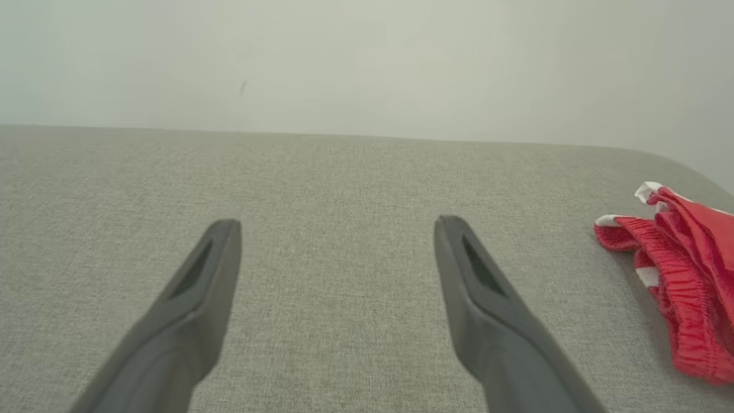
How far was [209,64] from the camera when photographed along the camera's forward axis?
61.6 cm

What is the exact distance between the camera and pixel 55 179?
0.36 m

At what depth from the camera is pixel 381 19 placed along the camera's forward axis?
58.7cm

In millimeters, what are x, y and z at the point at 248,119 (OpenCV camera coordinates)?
(-160, -118, 648)

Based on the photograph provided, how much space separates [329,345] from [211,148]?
10.47 inches

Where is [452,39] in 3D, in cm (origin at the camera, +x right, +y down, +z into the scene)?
(10.4, -20.5, 59.6)

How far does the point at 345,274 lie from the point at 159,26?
47.6 cm

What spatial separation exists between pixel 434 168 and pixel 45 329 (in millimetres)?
300

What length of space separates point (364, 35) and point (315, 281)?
410 mm

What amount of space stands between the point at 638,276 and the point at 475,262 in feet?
0.82

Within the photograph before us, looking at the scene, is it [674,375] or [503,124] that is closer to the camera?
[674,375]

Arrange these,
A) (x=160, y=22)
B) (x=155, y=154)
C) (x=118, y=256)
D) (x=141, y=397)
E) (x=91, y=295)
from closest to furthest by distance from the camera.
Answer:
(x=141, y=397), (x=91, y=295), (x=118, y=256), (x=155, y=154), (x=160, y=22)

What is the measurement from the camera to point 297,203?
34.6 centimetres

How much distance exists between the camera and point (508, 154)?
0.46m

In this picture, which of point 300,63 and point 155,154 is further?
point 300,63

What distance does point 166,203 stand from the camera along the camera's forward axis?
33.7cm

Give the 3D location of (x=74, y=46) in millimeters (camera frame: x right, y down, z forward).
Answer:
(-374, -206, 605)

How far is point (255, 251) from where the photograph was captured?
296mm

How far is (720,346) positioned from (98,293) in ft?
1.03

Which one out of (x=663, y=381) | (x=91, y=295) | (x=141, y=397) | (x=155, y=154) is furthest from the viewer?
(x=155, y=154)

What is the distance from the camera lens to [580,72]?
61.0 cm

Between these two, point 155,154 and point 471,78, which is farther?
point 471,78

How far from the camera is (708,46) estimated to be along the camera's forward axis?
0.59m
